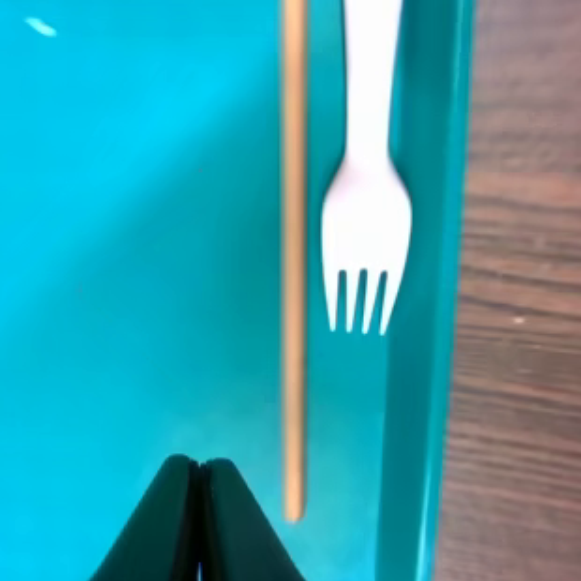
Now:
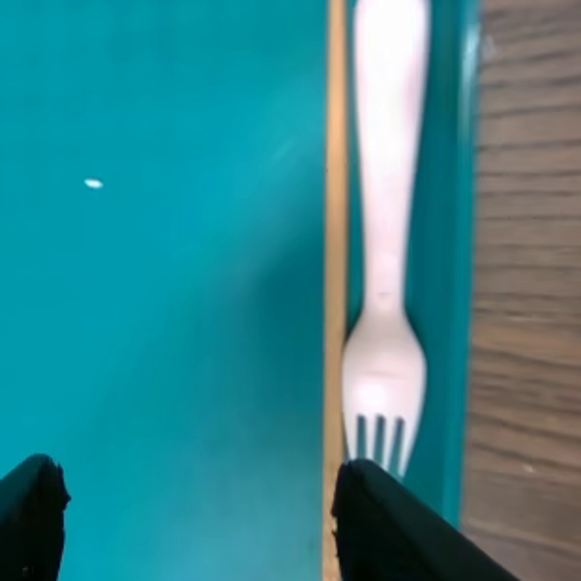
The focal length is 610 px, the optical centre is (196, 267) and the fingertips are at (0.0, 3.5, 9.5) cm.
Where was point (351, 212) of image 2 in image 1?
[329, 48]
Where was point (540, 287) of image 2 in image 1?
[536, 126]
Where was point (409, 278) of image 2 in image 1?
[396, 121]
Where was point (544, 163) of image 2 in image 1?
out of view
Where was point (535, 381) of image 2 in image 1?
[527, 227]
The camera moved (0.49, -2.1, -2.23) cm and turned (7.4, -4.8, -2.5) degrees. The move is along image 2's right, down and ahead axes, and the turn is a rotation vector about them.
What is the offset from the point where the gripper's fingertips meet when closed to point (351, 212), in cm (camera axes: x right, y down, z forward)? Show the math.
Same point in image 1: (329, 48)
Lens distortion: small
With the camera's turn undone = (329, 48) rotated by (-7.4, 4.8, 2.5) degrees = (385, 137)
Disparity in y = 137 - 212 = -75 px
Pixels from centre = 137 - 267 = -130 px
Depth = (focal length * move down - pixels from centre * move ahead) / disparity = (610 * (-2.1) - (-130) * (-2.23)) / (-75) = (-1281 - 289.9) / (-75) = -1570.9 / (-75) = 20.9 cm
Right of the camera = (x - centre x) * depth / focal length = (351 - 196) * 20.9 / 610 = 5.3 cm
Down from the camera = (y - centre y) * depth / focal length = (212 - 267) * 20.9 / 610 = -1.9 cm
From the fingertips = (right, down, depth) - fingertips = (5.3, -1.9, 20.9) - (0.0, 3.5, 9.5) = (5.3, -5.4, 11.4) cm
Is that point where the fingertips would close? no
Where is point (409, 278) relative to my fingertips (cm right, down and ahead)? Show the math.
Same point in image 1: (396, 121)
Lens distortion: small
With the camera's turn undone = (396, 121) rotated by (-7.4, 4.8, 2.5) degrees = (454, 209)
Disparity in y = 209 - 278 = -69 px
Pixels from centre = 209 - 267 = -58 px
Depth = (focal length * move down - pixels from centre * move ahead) / disparity = (610 * (-2.1) - (-58) * (-2.23)) / (-69) = (-1281 - 129.34) / (-69) = -1410.34 / (-69) = 20.4 cm
Right of the camera = (x - centre x) * depth / focal length = (409 - 196) * 20.4 / 610 = 7.1 cm
Down from the camera = (y - centre y) * depth / focal length = (278 - 267) * 20.4 / 610 = 0.4 cm
From the fingertips = (right, down, depth) - fingertips = (7.1, 0.4, 20.4) - (0.0, 3.5, 9.5) = (7.1, -3.1, 10.9) cm
Is that point where the fingertips would close? no
